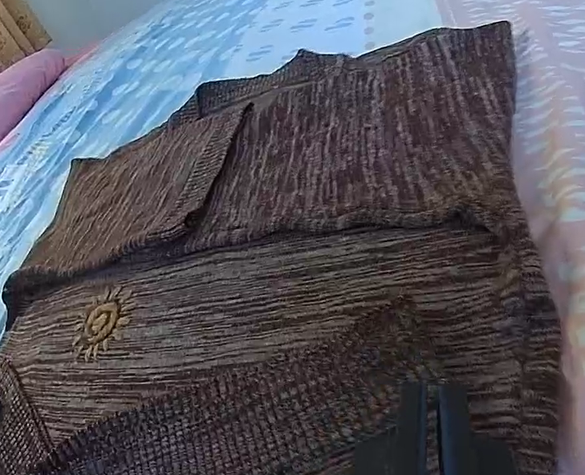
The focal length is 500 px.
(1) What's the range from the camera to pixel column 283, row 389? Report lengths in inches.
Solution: Around 7.6 in.
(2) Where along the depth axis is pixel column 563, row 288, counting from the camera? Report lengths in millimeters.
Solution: Somewhere near 161 mm.
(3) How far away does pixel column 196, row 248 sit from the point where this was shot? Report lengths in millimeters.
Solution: Roughly 293 mm.
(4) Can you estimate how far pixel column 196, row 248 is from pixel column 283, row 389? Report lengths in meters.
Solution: Approximately 0.126 m.
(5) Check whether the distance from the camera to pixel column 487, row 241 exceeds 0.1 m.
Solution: yep
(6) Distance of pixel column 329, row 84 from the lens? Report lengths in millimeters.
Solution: 346 mm, roughly.
